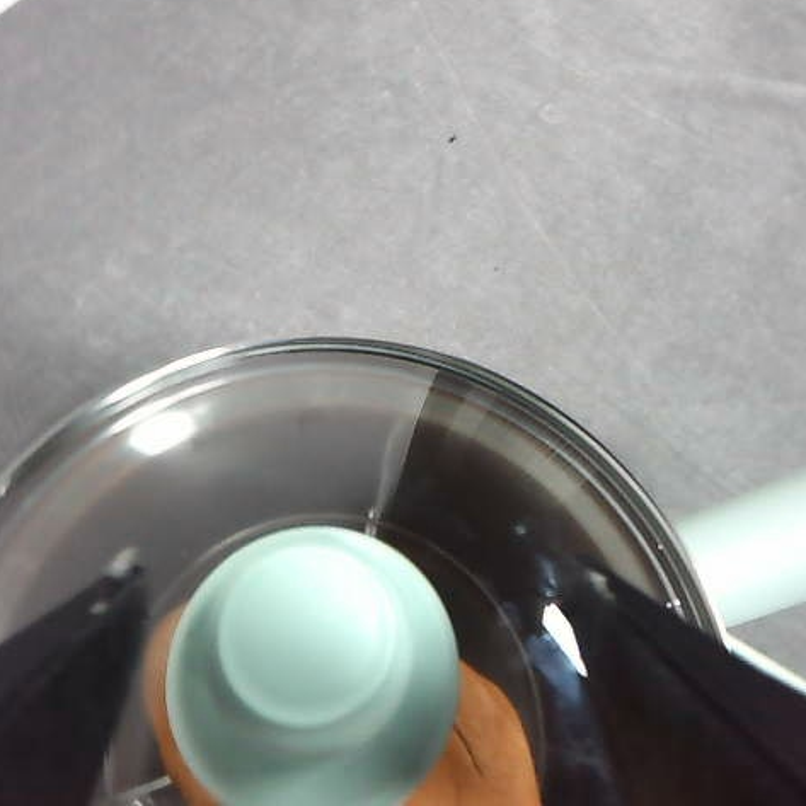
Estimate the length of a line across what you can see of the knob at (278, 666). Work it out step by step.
True size ~ 4.5 cm
Edge pixels: (166, 666), (459, 666)
Size in pixels = 459 - 166 = 293 px
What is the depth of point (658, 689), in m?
0.090
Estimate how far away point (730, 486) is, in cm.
32.3
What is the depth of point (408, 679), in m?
0.112
